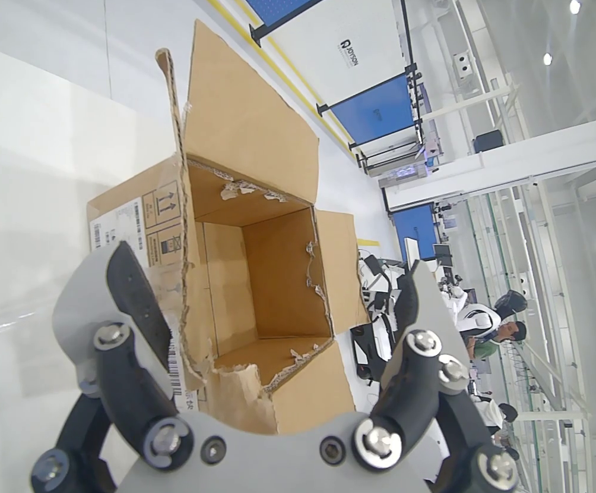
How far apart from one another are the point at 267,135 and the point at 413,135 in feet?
15.983

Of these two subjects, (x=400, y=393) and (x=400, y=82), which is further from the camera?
(x=400, y=82)

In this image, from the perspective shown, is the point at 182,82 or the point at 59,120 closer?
the point at 59,120

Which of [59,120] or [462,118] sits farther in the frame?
[462,118]

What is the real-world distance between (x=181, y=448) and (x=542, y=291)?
23.570 ft

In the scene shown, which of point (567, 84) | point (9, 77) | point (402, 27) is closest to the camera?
point (9, 77)

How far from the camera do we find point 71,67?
0.879 metres

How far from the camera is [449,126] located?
540.7 centimetres

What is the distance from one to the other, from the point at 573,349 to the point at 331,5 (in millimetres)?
6821

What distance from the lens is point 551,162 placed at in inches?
177.32

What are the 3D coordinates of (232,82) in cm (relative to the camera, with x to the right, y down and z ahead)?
(-6.6, -16.7, 28.2)

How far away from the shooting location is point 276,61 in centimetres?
260.1

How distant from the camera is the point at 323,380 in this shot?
38.6 cm

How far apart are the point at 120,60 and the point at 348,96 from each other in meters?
2.890

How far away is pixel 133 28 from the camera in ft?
3.827

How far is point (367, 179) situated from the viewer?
5.422 m

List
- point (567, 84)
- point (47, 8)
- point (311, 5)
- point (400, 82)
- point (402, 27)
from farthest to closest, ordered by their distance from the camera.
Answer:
point (567, 84) → point (400, 82) → point (402, 27) → point (311, 5) → point (47, 8)

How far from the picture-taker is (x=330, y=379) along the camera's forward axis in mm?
406

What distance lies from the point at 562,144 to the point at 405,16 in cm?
379.1

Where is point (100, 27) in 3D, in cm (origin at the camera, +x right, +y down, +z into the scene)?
(-77.8, -86.8, 101.3)

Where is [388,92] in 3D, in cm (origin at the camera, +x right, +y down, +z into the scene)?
(106.3, -181.5, 341.8)

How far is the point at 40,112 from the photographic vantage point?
277 mm

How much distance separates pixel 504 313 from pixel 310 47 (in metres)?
2.986
